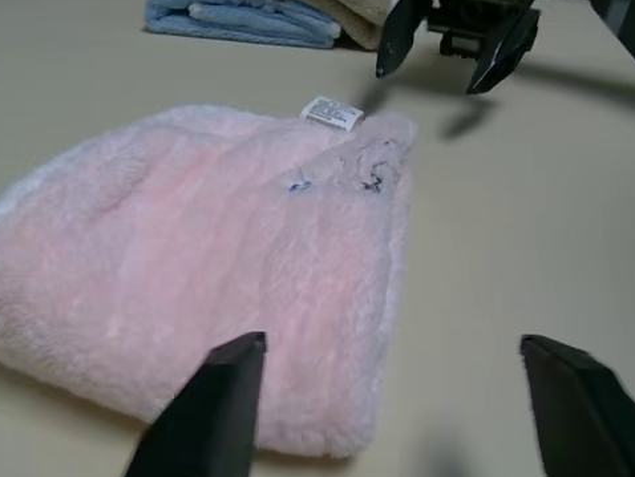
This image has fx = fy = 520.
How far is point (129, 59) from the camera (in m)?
0.407
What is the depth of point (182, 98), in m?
0.350
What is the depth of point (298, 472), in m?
0.146
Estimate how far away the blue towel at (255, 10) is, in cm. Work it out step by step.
Real size ~ 16.1 cm
Endpoints: (147, 0), (331, 18)
Size in the image = sqrt((331 - 147)**2 + (18 - 0)**2) = 185 px
Depth = focal length * real size / size in the image = 520 * 16.1 / 185 = 45.3 cm
